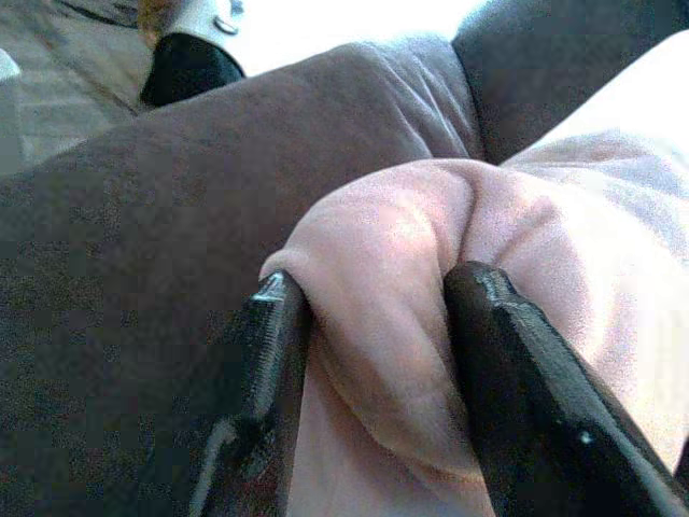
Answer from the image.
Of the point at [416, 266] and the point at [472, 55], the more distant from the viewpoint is the point at [472, 55].
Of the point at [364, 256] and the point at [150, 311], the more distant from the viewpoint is the point at [150, 311].
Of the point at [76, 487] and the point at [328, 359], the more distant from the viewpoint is the point at [76, 487].
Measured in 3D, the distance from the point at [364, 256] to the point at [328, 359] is 0.022 metres.
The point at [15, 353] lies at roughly 0.185 metres from the camera.
